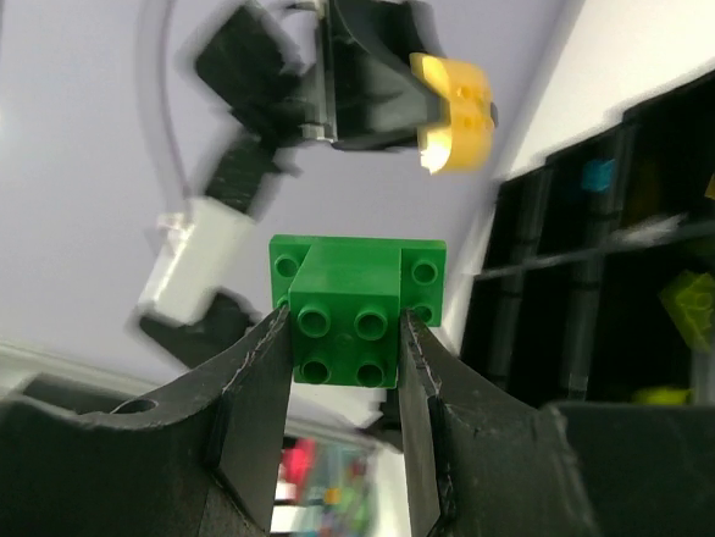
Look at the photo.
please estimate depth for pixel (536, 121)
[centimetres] 77.7 cm.
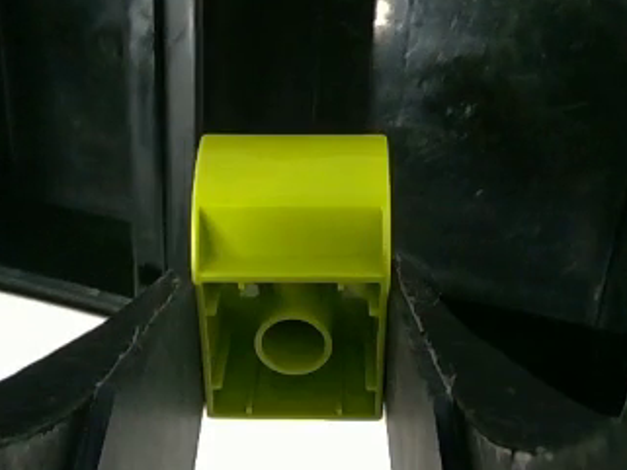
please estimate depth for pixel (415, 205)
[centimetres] 24.5 cm.
